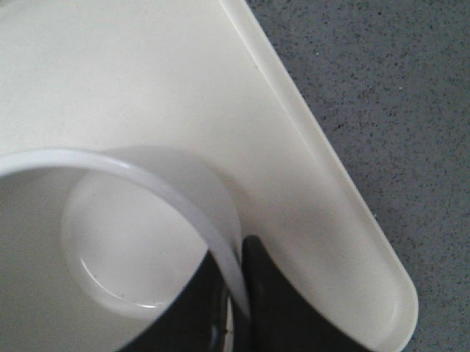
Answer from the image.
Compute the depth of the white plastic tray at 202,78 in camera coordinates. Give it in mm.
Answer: 217 millimeters
